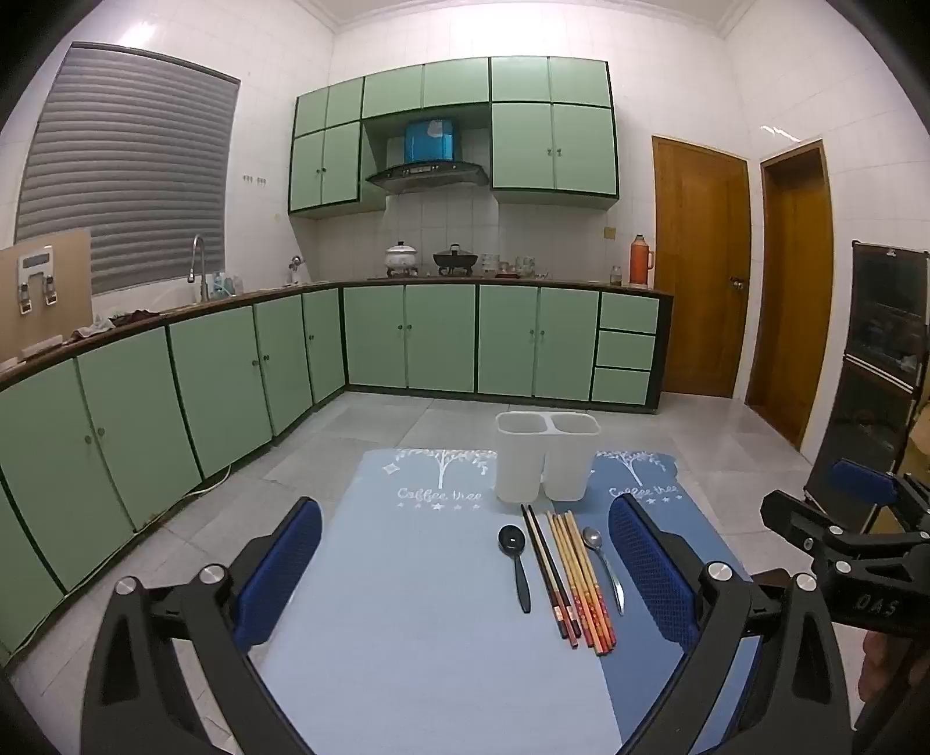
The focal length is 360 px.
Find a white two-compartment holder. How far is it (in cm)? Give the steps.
Position in the image: (553, 446)
Edge pixels: (497, 456), (593, 458)
Size in the image = √((593 - 497)² + (458 - 456)²) = 96 px
Real size ≈ 14.1 cm
Distance = focal length × real size / size in the image = 360 × 14.1 / 96 = 52.9 cm
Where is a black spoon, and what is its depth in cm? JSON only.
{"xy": [511, 538], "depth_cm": 43.6}
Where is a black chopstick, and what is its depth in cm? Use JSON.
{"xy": [576, 628], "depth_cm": 30.2}
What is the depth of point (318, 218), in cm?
254.9
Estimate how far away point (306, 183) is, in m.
2.11
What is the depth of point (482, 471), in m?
0.61
